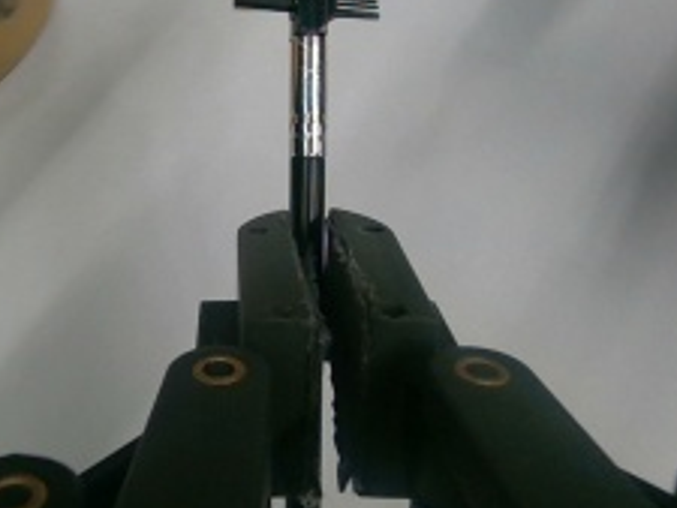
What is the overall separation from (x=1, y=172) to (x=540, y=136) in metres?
0.159

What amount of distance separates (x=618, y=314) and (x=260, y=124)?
0.382 feet

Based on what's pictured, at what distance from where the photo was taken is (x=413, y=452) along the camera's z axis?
8.1 centimetres

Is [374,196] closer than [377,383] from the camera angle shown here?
No

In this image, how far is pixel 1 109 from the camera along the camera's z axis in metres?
0.171

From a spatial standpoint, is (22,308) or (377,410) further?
(22,308)

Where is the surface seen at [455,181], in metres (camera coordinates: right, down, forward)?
(0.034, -0.022, 0.198)

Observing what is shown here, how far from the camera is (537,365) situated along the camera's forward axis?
0.190 meters

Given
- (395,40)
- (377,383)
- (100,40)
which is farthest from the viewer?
(395,40)

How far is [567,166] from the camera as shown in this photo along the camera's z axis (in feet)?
0.683

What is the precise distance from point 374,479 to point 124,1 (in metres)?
0.163

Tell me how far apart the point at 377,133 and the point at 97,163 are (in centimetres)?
8.2

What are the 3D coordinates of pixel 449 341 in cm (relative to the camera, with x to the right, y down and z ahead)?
(1.3, 1.1, 8.3)

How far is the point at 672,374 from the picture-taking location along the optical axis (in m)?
0.199

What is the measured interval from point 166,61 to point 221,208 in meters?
0.048

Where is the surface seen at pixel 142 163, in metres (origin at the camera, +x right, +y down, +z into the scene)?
(-0.055, -0.025, 0.177)

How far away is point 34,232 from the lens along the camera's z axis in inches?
6.50

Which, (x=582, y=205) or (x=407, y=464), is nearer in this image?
(x=407, y=464)

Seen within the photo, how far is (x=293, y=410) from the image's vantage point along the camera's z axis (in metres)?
0.080

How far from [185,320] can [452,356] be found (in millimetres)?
105

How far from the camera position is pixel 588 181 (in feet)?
0.684

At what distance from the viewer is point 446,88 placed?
0.206 metres

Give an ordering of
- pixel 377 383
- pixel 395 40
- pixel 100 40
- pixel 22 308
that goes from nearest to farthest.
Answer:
pixel 377 383 < pixel 22 308 < pixel 100 40 < pixel 395 40
